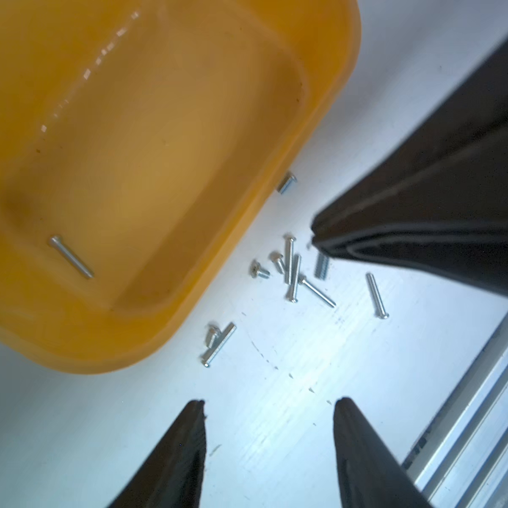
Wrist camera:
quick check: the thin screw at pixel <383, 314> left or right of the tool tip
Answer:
right
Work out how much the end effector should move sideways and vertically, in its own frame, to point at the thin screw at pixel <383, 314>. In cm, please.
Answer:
8.3 cm right, 5.1 cm down
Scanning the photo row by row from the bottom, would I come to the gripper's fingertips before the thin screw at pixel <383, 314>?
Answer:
yes
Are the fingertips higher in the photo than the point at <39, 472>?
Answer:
yes
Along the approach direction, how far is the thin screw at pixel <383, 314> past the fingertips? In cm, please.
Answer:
11.0 cm
